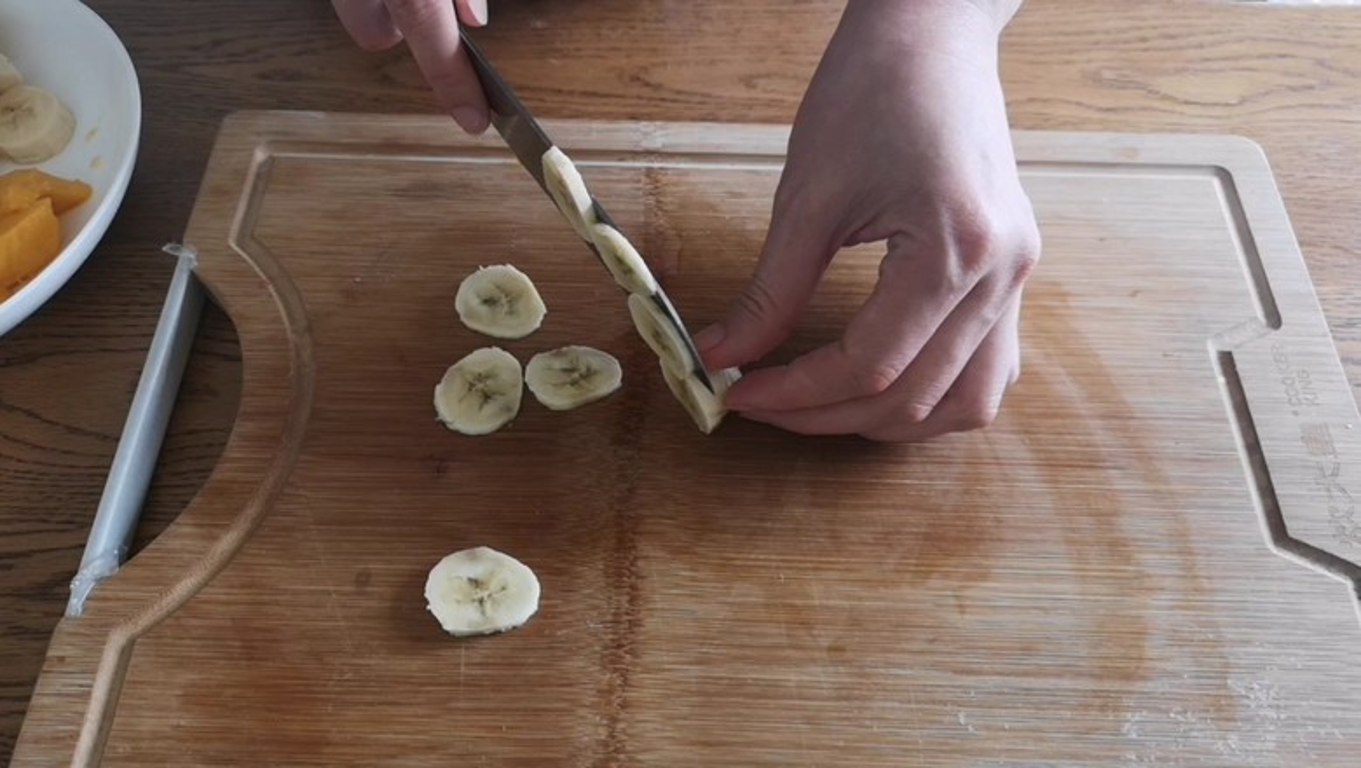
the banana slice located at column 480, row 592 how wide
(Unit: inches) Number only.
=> 1.2
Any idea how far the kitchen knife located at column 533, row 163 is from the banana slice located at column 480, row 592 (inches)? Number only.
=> 5.1
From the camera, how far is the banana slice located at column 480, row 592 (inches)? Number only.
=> 17.0
